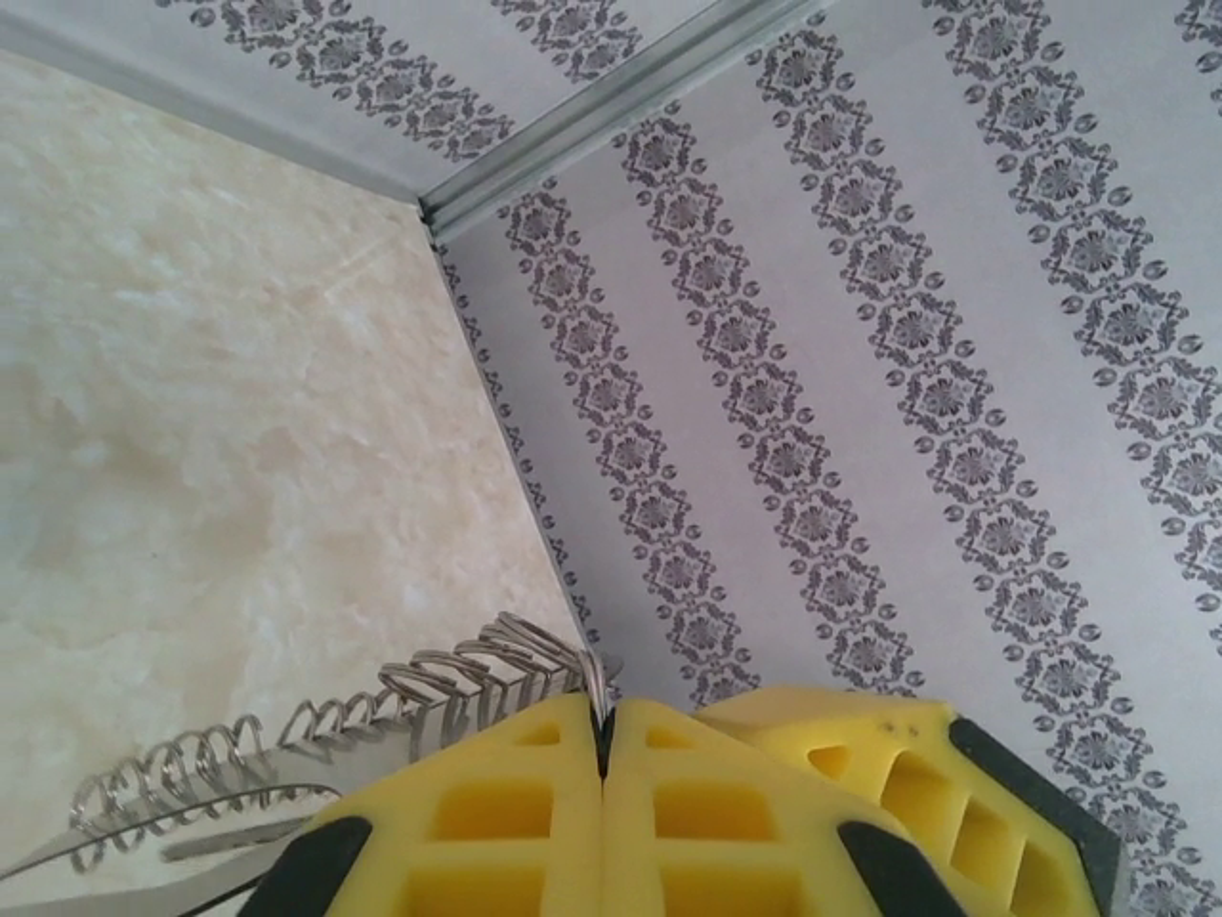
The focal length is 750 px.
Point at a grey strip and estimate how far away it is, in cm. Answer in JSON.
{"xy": [715, 37], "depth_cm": 62.8}
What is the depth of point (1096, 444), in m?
0.56
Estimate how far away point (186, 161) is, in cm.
44.4
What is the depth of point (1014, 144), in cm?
56.9
